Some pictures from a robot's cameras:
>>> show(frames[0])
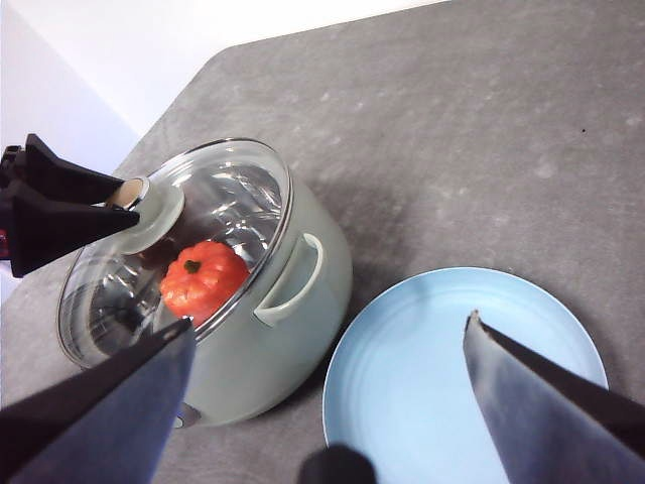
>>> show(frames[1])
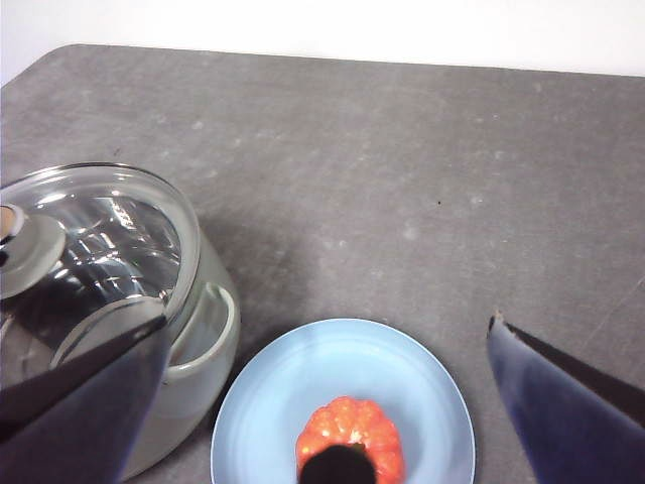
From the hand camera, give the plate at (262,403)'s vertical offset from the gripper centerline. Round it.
down by 0.20 m
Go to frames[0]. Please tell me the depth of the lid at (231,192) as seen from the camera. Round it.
~0.47 m
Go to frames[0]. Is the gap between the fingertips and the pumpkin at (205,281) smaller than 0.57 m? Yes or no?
yes
